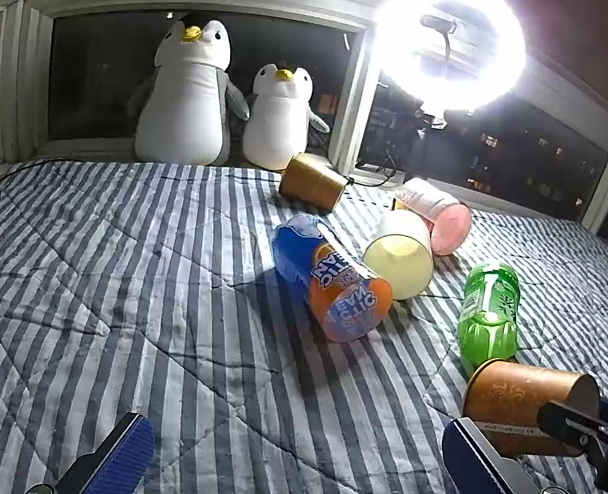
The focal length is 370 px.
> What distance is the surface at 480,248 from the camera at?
approximately 57.5 centimetres
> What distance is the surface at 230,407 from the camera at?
approximately 22.4 centimetres
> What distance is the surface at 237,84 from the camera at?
approximately 70.1 centimetres
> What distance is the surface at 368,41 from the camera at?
approximately 65.7 centimetres
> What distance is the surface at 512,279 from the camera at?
approximately 35.5 centimetres
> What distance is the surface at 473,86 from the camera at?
approximately 61.5 centimetres
